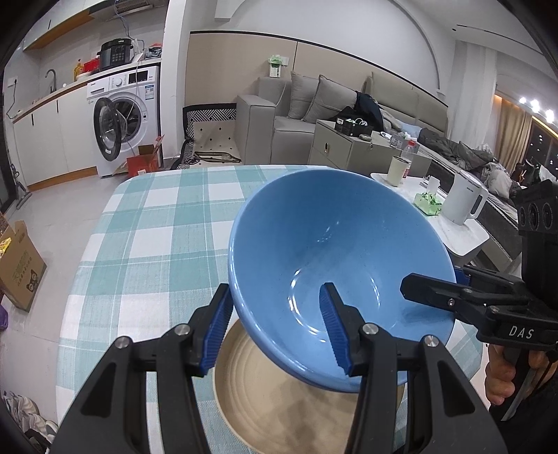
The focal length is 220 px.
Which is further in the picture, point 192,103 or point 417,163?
point 192,103

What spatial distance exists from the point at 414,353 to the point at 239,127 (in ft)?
6.320

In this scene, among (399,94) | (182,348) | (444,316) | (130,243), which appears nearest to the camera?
(182,348)

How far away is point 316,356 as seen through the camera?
0.412ft

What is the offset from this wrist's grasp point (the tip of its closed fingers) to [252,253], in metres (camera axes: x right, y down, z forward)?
(-0.016, -0.020, 0.010)

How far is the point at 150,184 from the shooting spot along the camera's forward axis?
0.470 metres

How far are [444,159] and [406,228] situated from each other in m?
2.077

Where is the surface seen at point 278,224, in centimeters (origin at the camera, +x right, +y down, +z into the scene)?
(0.1, -0.6, 16.9)

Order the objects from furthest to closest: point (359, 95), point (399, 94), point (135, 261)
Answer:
point (399, 94), point (359, 95), point (135, 261)

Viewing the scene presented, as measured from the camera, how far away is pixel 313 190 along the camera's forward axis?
184 millimetres

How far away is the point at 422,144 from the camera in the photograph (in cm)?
173.1

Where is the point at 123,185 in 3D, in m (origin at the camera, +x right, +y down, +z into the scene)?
(-0.410, -0.125, 0.456)

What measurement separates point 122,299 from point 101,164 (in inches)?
66.27

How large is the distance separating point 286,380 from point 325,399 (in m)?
0.048

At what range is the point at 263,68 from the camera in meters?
1.628

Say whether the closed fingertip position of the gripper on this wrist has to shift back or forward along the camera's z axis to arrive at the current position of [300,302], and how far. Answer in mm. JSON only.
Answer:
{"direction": "forward", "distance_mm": 39}

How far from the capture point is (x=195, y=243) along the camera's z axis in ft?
1.123

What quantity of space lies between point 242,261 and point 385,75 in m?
2.918

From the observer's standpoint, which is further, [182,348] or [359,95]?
[359,95]

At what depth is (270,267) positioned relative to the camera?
15.8 centimetres

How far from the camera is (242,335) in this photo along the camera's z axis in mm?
212

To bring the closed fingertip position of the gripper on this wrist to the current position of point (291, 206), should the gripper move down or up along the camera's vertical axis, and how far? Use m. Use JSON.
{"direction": "up", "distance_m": 0.056}

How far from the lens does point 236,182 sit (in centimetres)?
51.8

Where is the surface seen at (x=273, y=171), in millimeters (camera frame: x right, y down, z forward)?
(-10, -172, 592)

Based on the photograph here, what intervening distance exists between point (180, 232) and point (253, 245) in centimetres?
26.5

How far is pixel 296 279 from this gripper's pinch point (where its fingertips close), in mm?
52

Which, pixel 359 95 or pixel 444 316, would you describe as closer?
pixel 444 316
